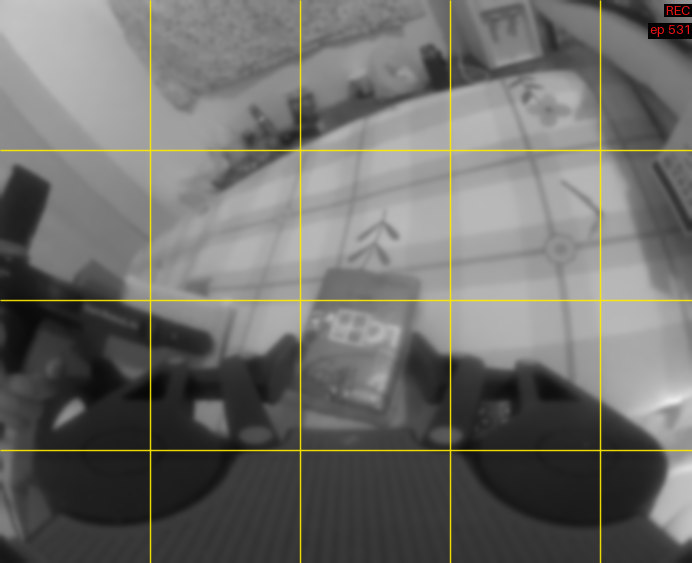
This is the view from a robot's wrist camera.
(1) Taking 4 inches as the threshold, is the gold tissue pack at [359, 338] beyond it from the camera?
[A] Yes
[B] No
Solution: [A] Yes
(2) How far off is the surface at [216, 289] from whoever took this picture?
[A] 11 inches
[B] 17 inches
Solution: [A] 11 inches
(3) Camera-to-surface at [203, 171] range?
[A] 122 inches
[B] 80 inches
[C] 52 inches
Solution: [C] 52 inches
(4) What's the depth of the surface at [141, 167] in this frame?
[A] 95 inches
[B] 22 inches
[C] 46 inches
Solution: [C] 46 inches
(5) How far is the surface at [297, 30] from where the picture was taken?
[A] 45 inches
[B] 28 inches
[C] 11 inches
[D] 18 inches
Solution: [A] 45 inches
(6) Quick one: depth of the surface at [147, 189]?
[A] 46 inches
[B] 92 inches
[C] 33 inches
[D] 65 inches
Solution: [A] 46 inches
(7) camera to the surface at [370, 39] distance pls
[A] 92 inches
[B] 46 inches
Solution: [B] 46 inches
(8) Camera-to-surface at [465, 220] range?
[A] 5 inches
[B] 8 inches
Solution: [B] 8 inches
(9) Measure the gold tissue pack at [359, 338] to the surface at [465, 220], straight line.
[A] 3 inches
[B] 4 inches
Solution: [B] 4 inches
